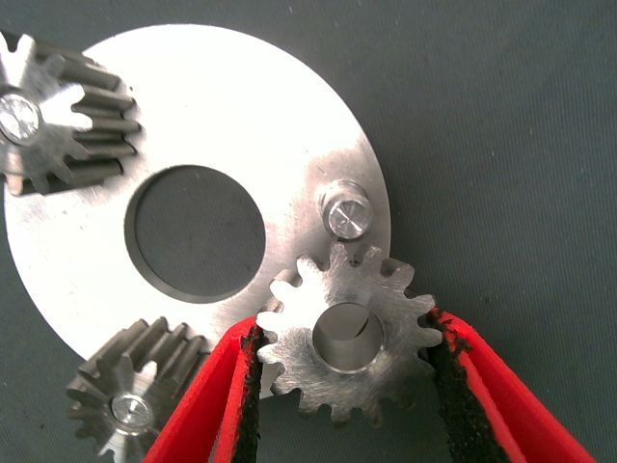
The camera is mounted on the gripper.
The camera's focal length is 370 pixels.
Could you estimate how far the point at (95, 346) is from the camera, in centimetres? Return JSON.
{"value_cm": 13.8}
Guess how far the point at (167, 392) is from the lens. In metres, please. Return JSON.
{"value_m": 0.113}
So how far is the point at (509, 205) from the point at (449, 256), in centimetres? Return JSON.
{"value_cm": 2.7}
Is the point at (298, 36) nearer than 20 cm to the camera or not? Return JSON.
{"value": true}
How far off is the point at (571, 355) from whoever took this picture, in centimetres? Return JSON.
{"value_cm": 14.2}
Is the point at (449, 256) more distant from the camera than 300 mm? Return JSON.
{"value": false}
